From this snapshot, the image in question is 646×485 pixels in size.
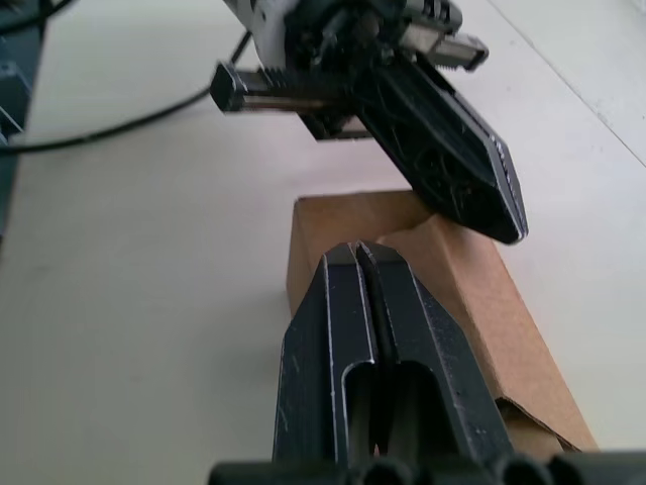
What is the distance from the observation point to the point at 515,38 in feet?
1.106

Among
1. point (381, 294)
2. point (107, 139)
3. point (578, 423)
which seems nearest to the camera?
point (381, 294)

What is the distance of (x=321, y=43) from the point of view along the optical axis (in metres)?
0.137

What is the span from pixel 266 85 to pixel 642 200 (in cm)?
25.0

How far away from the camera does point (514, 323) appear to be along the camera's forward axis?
108 millimetres

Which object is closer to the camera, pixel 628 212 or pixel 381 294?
pixel 381 294

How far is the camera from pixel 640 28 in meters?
0.352

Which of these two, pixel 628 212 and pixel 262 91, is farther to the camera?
pixel 628 212

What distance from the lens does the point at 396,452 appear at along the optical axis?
0.062m

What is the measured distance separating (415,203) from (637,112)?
0.271 meters

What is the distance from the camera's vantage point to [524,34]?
341mm

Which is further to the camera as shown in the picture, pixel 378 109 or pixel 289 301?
pixel 289 301

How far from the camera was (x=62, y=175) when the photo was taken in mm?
224

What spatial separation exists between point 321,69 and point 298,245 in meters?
0.064

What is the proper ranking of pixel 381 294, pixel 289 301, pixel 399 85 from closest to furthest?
pixel 381 294
pixel 399 85
pixel 289 301

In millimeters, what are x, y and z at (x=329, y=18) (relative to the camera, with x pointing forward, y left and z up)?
(133, -2, 75)

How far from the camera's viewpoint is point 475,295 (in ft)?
0.352

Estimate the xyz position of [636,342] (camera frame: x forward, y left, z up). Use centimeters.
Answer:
(18.8, -15.2, -4.9)

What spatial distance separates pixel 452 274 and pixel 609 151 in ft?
0.777

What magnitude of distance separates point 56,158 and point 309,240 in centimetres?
19.3

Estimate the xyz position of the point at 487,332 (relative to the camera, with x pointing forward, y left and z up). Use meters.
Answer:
(0.100, -0.042, -0.024)

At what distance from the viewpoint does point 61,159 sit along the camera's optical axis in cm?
23.0

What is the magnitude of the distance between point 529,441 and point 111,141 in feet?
0.838
